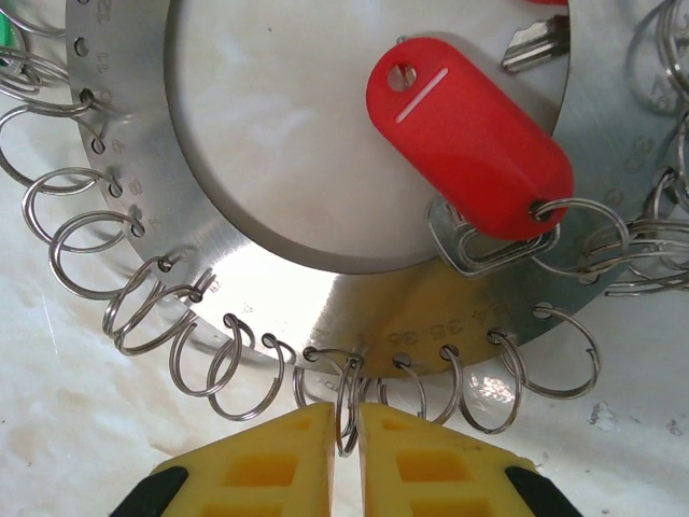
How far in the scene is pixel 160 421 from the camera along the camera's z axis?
128 millimetres

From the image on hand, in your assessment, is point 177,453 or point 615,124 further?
point 177,453

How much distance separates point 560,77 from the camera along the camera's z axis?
88 millimetres

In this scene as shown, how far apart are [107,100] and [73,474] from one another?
0.120 meters

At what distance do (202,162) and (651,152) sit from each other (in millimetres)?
101

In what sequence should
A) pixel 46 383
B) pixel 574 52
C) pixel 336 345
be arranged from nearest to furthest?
1. pixel 574 52
2. pixel 336 345
3. pixel 46 383

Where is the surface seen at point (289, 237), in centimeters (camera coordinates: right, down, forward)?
(-1.4, -0.6, 10.7)

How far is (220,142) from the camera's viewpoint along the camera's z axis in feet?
0.340

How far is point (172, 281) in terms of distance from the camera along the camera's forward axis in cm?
11.5

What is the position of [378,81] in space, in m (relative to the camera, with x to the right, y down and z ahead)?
(0.007, -0.038, 0.089)

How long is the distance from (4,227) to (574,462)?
6.66 inches

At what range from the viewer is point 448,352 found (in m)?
0.103

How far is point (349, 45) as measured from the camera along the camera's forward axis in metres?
0.093

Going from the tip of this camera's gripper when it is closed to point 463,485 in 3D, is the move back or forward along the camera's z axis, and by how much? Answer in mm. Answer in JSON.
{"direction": "back", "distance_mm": 34}

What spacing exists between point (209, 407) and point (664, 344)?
0.119 m

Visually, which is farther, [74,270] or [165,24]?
[74,270]

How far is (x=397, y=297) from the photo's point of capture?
103 mm

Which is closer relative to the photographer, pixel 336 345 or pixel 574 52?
pixel 574 52

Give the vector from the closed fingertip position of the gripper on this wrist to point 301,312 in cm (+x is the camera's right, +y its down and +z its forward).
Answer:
(-1.2, -2.2, 1.6)

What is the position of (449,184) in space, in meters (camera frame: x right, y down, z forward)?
(0.021, -0.016, 0.086)

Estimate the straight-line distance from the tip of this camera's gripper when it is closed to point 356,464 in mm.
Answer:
34

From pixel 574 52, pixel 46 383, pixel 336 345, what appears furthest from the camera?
pixel 46 383

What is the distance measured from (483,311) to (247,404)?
0.071 meters

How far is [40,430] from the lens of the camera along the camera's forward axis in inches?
5.40

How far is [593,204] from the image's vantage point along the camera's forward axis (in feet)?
0.281

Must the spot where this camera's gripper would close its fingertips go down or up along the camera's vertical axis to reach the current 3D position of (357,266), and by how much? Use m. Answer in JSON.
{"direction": "up", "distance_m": 0.034}

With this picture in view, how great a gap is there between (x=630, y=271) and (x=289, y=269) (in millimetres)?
80
